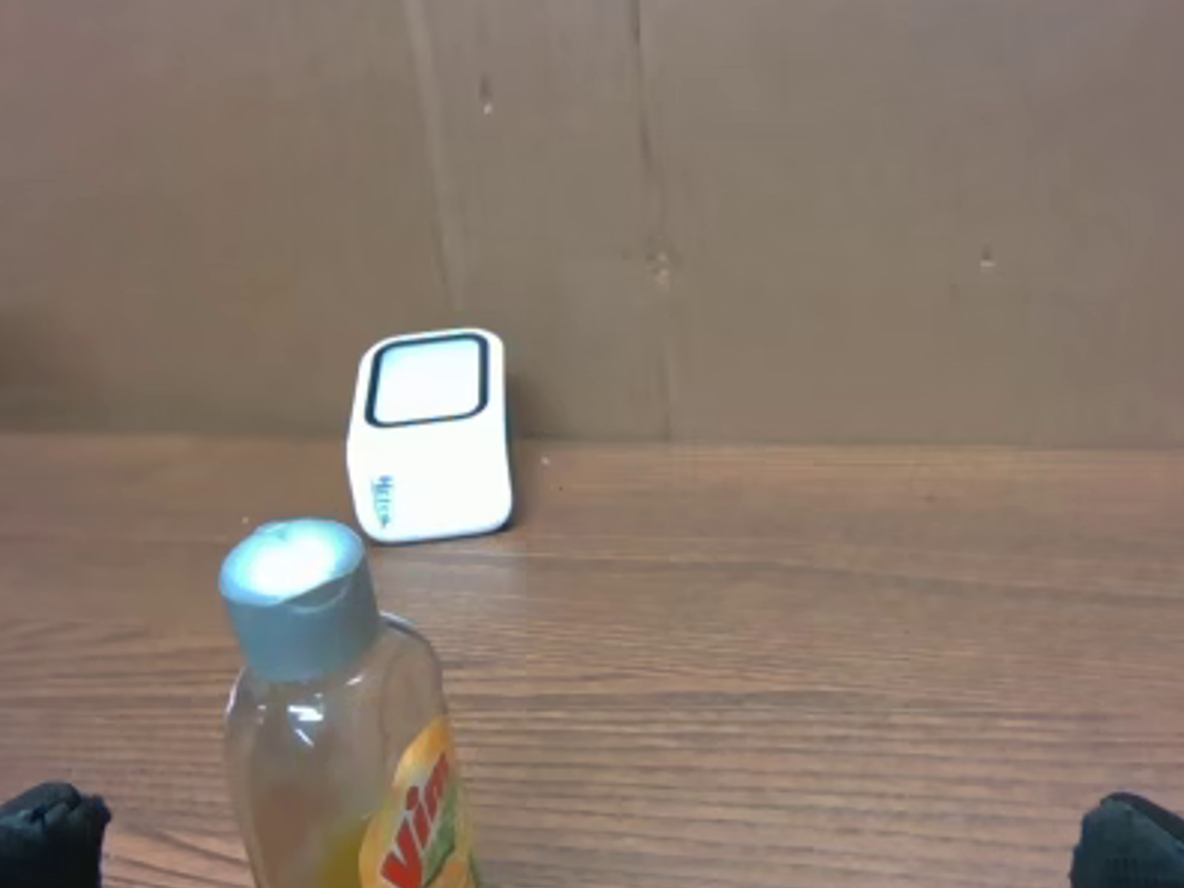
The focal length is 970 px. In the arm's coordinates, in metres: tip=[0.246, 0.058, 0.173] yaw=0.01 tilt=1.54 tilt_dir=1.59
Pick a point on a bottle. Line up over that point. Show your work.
Bottle: pixel (339, 751)
Where the gripper would land: below the picture
Gap right in the picture ≈ -0.068 m
Gap up in the picture ≈ 0.094 m
Picture right, in the arm's axes = (cos(yaw), sin(yaw)) = (cos(0.01), sin(0.01)) = (1.000, 0.010)
Picture up, in the arm's axes = (-sin(yaw), cos(yaw)) = (-0.010, 1.000)
Move = gap right × picture right + gap up × picture up = -0.068 × (1.000, 0.010) + 0.094 × (-0.010, 1.000) = (-0.069, 0.093) m
New position = tip + move = (0.246, 0.058) + (-0.069, 0.093) = (0.177, 0.151) m
Distance to move = √((-0.069)² + 0.093²) = 0.116 m
Lined up already (within 0.02 m)? 0.116 ≥ 0.02, so no
